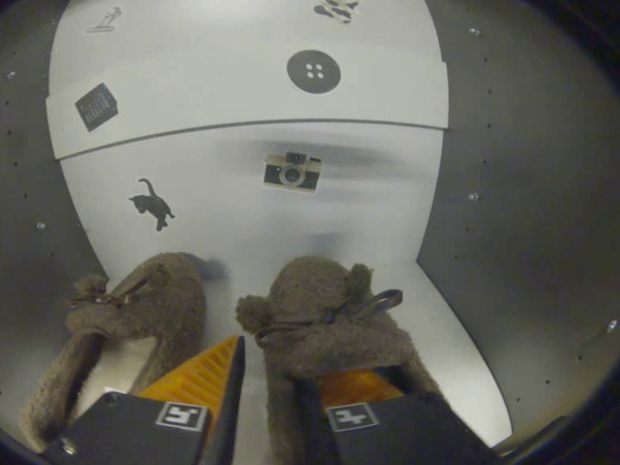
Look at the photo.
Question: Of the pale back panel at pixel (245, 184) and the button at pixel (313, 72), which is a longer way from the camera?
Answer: the pale back panel

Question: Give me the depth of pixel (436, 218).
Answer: roughly 22.5 cm

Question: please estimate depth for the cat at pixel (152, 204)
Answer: roughly 17.7 cm

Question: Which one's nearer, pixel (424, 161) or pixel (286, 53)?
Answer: pixel (286, 53)

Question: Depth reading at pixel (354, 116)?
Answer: roughly 16.6 cm

